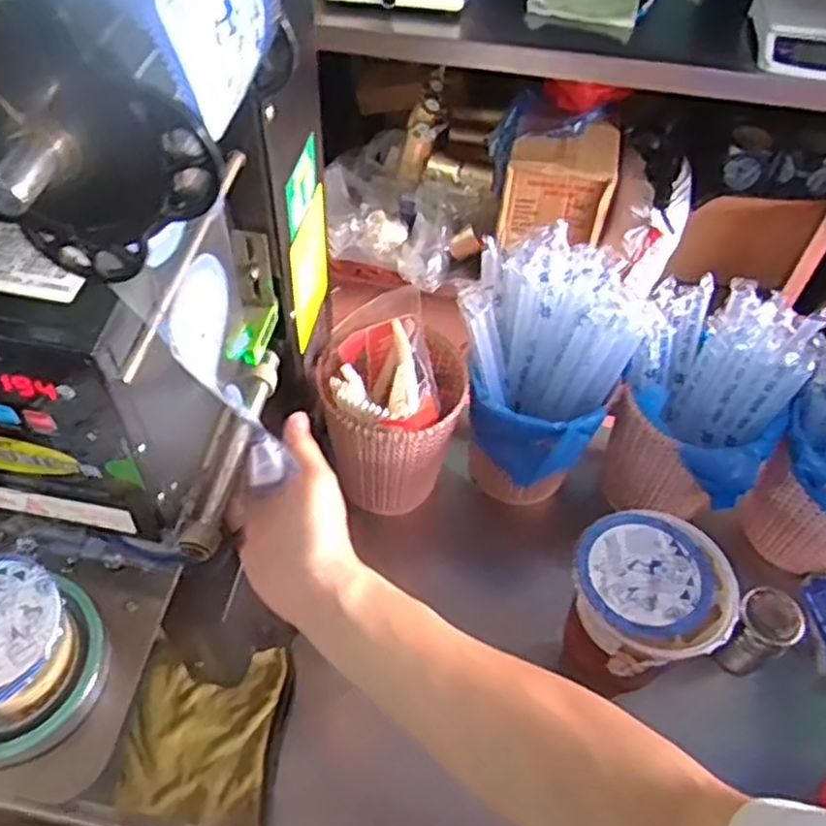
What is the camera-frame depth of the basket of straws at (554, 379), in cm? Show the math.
Opposite edges: (595, 246), (480, 487)
Physical size parallel to the image plane ≈ 25.5 cm
Size in pixels = √((595 - 480)² + (487 - 246)²) = 267 px
Focal length ≈ 760 px
Depth = focal length × physical size / size in pixels = 760 × 25.5 / 267 = 72.6 cm
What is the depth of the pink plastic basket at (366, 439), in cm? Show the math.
Opposite edges: (387, 324), (387, 517)
Physical size parallel to the image plane ≈ 18.8 cm
Size in pixels = 517 - 324 = 193 px
Depth = focal length × physical size / size in pixels = 760 × 18.8 / 193 = 74.0 cm
